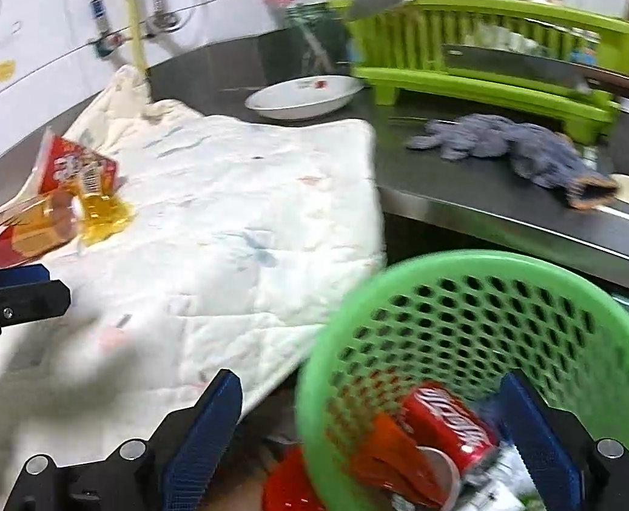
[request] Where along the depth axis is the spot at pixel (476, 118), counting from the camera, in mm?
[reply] Around 371 mm
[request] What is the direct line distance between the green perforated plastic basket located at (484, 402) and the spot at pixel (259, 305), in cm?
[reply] Around 25.2 cm
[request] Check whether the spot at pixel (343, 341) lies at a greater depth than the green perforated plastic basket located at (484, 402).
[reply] No
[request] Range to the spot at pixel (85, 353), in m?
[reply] Around 0.243 m
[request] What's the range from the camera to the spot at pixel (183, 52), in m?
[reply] Around 0.726 m
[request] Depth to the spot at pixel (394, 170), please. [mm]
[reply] Around 375 mm
